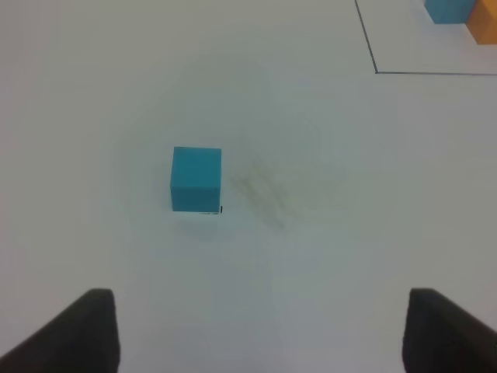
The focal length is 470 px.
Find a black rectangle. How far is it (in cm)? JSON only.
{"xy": [376, 71], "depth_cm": 51.8}
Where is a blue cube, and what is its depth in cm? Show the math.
Location: (196, 179)
Endpoints: (196, 148), (196, 212)
Span in the image = 212 − 148 = 64 px
True span ≈ 5.5 cm
Depth = focal length × true span ÷ span in the image = 470 × 5.5 ÷ 64 = 40.4 cm
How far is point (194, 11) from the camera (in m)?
0.561
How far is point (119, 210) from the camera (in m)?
0.407
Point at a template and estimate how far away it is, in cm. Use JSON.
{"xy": [457, 12], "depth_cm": 56.5}
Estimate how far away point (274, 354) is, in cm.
34.6
